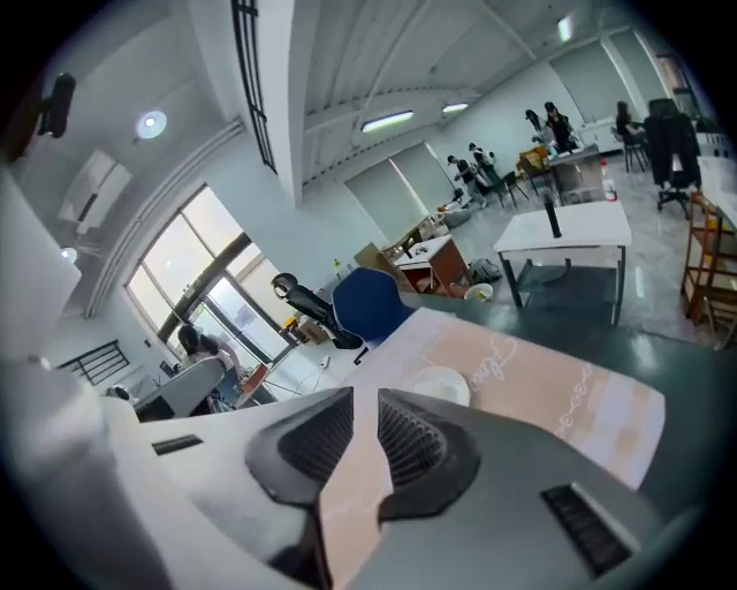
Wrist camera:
Pixel <279, 165> closer than pixel <529, 302>? Write 1 for yes and 0 for no.

0

Locate the plate with one point.

<440, 387>

If I'm looking through this camera, how far away is pixel <271, 346>, in metres?

3.48 m.

